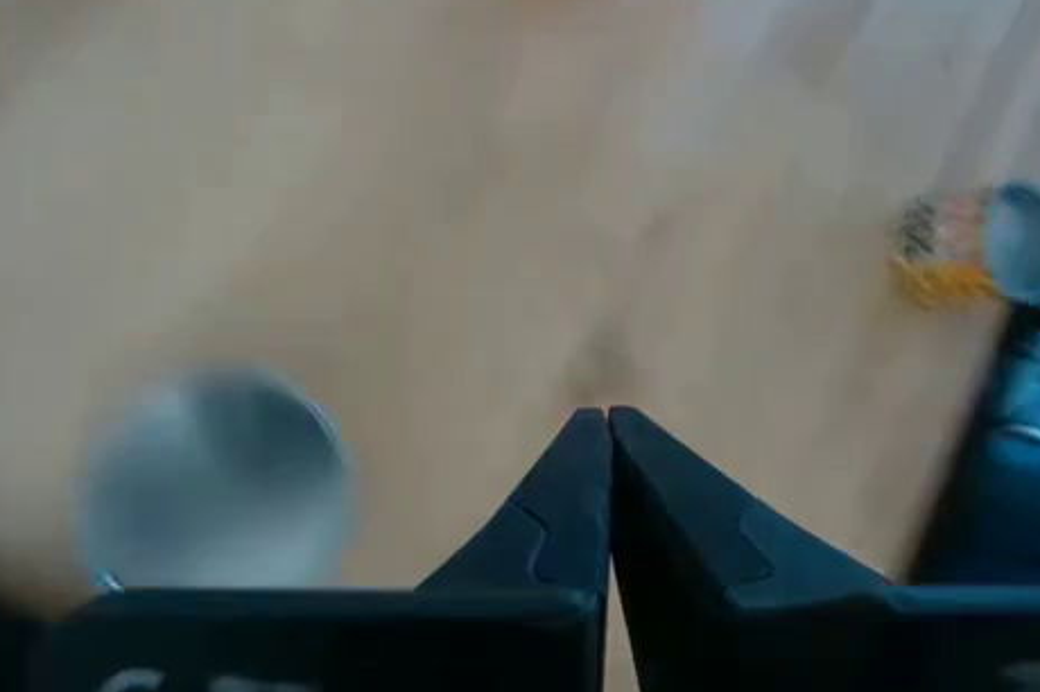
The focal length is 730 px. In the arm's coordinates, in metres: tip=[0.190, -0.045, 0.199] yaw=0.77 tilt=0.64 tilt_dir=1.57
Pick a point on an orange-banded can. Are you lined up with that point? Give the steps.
Orange-banded can: pixel (982, 247)
Spot straight below the gripper: (316, 402)
Offset right in the picture ≈ 0.314 m
Offset up in the picture ≈ 0.076 m
Picture right, in the arm's axes = (cos(yaw), sin(yaw)) = (cos(0.77), sin(0.77)) = (0.718, 0.696)
Picture up, in the arm's axes = (-sin(yaw), cos(yaw)) = (-0.696, 0.718)
Move = offset right × picture right + offset up × picture up = 0.314 × (0.718, 0.696) + 0.076 × (-0.696, 0.718) = (0.173, 0.273) m
Target = tip + move = (0.190, -0.045) + (0.173, 0.273) = (0.363, 0.228) m
Length of the move = √(0.173² + 0.273²) = 0.323 m
Lined up (within 0.02 m)? 0.323 ≥ 0.02, so no
